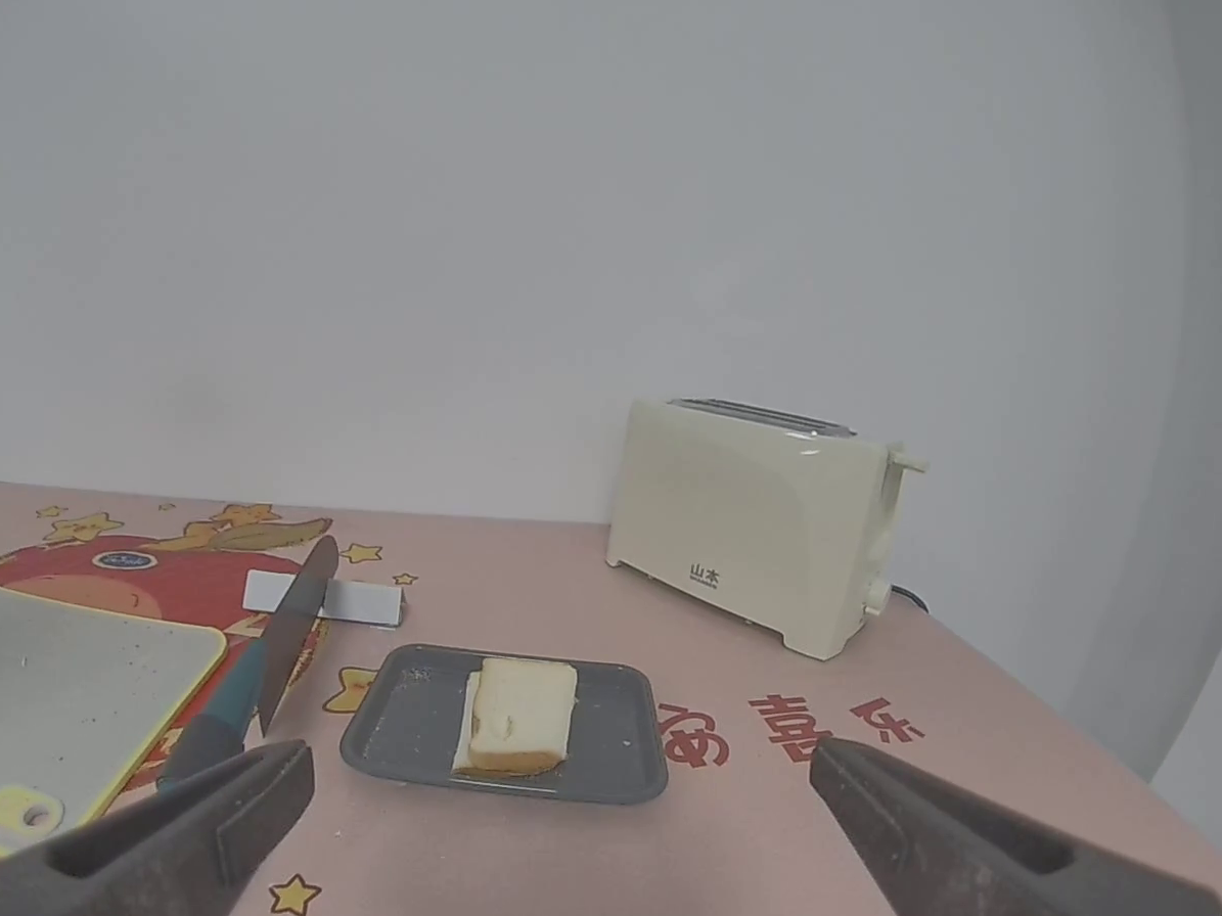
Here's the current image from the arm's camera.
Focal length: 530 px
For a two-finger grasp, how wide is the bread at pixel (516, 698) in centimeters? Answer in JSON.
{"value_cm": 5}

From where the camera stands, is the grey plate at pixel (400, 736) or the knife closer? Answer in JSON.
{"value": "knife"}

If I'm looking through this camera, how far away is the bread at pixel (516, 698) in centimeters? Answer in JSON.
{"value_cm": 27}

